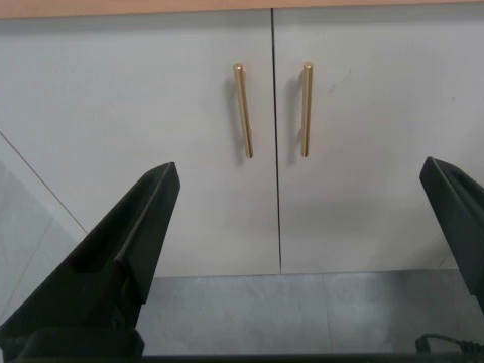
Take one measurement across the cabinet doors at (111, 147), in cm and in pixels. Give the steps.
Real span ≈ 36.9 cm
Edge pixels: (18, 151), (272, 141)
Span in pixels = √((272 - 18)² + (151 - 141)²) = 254 px
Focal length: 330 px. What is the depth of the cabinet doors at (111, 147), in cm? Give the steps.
Depth = focal length × real span / span in pixels = 330 × 36.9 / 254 = 47.9 cm
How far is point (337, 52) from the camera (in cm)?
37.2
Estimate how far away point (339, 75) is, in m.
0.394
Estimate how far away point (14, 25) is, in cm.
33.6
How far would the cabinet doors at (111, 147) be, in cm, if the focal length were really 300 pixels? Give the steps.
Depth = focal length × real span / span in pixels = 300 × 36.9 / 254 = 43.6 cm
